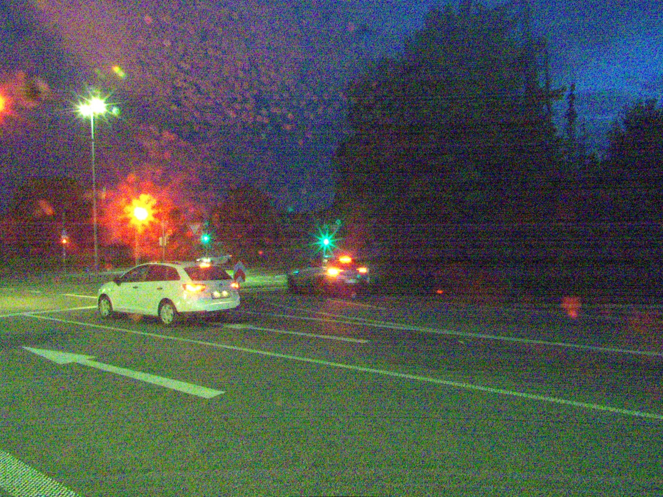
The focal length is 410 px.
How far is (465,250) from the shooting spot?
64.4 feet

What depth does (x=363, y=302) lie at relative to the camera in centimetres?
1444

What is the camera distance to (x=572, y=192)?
16227 millimetres

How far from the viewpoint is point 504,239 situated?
17.6 metres

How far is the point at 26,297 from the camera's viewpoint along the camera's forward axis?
616 inches

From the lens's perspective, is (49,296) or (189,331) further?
(49,296)

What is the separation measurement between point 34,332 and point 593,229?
17.5m

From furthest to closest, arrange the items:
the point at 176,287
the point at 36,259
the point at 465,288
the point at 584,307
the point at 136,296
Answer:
the point at 36,259
the point at 465,288
the point at 584,307
the point at 136,296
the point at 176,287

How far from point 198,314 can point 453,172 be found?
13.2 meters

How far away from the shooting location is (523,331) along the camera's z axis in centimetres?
864

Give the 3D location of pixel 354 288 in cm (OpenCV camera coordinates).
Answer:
(87, 145, 1536)

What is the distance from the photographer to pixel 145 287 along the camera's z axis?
954 cm

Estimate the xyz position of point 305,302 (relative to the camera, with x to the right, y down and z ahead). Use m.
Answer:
(-0.88, 1.82, 14.05)

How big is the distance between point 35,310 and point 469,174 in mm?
15001

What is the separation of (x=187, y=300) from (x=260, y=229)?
204ft

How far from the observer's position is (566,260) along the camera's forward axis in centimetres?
1592

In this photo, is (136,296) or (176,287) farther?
(136,296)

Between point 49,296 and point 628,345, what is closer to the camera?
point 628,345

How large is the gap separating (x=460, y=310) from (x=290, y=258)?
4478 centimetres

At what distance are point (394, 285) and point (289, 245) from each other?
5322 cm

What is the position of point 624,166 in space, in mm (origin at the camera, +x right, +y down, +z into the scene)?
(14045, -3757, 19272)

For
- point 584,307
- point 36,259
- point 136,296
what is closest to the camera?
point 136,296

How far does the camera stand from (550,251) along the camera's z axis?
1630 centimetres
